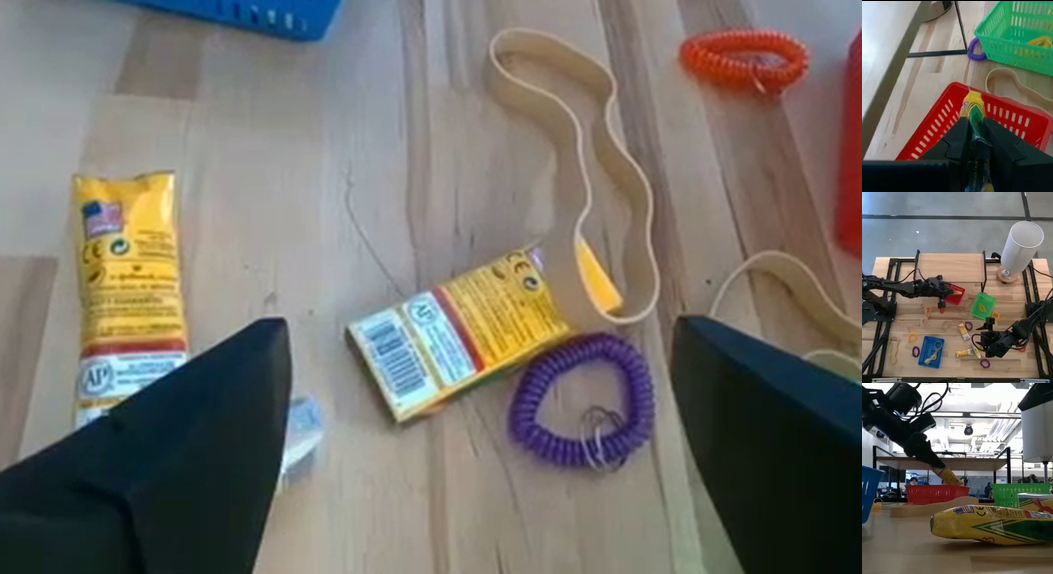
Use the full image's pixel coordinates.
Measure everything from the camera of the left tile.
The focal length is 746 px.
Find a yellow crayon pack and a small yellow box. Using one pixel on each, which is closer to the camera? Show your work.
Yellow crayon pack: at (129, 295), depth ≈ 22.9 cm
Small yellow box: at (458, 331), depth ≈ 25.5 cm
Compare the depths: 22.9 < 25.5
Closer to the camera: yellow crayon pack
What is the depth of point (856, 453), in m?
0.068
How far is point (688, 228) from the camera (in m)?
0.314
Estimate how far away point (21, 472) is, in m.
0.062
